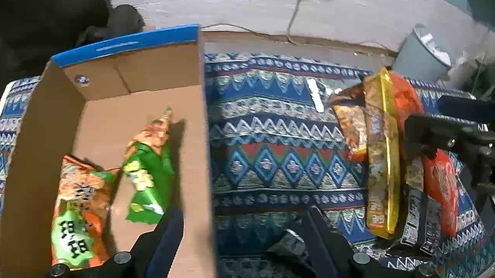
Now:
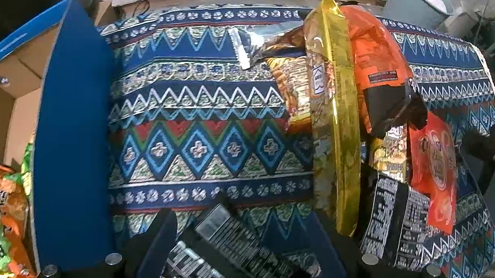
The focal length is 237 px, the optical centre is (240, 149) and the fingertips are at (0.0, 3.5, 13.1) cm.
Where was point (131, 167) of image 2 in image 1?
[239, 176]
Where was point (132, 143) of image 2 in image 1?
[239, 158]
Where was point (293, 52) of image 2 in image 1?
[350, 102]
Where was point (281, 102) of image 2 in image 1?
[343, 138]
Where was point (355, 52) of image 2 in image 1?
[396, 106]
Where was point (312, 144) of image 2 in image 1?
[368, 167]
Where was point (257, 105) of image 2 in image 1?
[328, 139]
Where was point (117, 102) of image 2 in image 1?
[217, 123]
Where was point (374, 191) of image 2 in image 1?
[408, 197]
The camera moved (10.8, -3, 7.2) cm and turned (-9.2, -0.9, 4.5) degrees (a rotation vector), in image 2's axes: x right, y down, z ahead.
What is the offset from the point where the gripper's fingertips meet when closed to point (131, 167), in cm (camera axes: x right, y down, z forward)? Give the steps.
Match in image 1: (239, 176)
Lens distortion: too large to triangulate
Estimated depth: about 20.9 cm
Right of the camera: about -10.5 cm
Down from the camera: about 1.7 cm
Offset = (right, down, depth) - fingertips = (-10.5, 1.7, 20.9) - (0.0, 3.5, 13.1) = (-10.5, -1.8, 7.8) cm
Between the fingers? no
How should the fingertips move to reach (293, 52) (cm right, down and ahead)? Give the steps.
Match in image 1: (350, 102)
Lens distortion: too large to triangulate
Estimated depth: about 24.2 cm
Right of the camera: about 5.8 cm
Down from the camera: about -10.8 cm
Offset = (right, down, depth) - fingertips = (5.8, -10.8, 24.2) - (0.0, 3.5, 13.1) = (5.8, -14.3, 11.1) cm
Between the fingers? no
